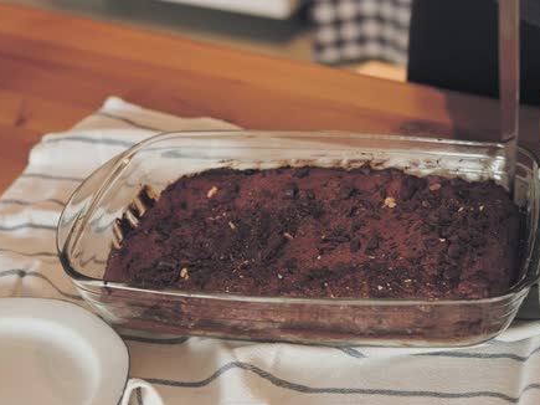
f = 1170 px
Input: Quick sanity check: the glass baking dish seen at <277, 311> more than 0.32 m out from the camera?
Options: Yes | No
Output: Yes
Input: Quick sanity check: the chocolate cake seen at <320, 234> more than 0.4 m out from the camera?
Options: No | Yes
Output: Yes
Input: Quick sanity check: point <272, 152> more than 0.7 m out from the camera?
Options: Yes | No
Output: Yes
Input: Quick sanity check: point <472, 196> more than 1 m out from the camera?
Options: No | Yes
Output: No
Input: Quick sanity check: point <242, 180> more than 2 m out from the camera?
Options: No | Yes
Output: No
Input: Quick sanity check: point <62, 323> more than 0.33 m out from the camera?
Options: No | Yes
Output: Yes
